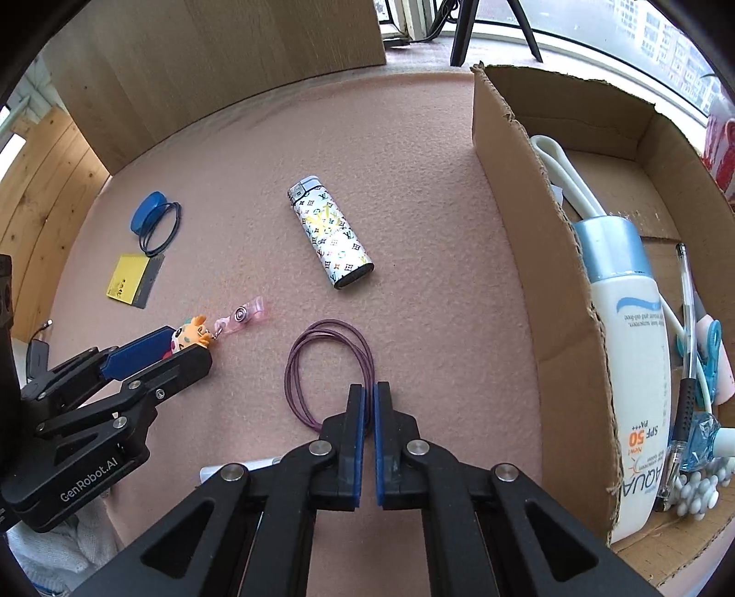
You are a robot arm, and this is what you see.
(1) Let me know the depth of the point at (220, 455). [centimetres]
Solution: Approx. 13.3 cm.
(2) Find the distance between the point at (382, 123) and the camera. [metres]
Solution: Approx. 0.183 m.
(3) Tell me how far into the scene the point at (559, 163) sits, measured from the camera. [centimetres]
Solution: Approx. 12.3 cm.
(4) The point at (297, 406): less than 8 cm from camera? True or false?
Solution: False.
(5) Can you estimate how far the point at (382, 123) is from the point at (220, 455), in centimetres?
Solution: Approx. 25.6 cm.
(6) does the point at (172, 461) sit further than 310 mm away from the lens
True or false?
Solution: False.
